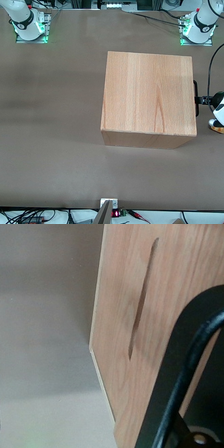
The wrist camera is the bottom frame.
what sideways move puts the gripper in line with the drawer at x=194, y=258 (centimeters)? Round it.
Right 7 centimeters.
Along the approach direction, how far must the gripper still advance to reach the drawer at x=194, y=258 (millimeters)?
Roughly 7 millimeters.
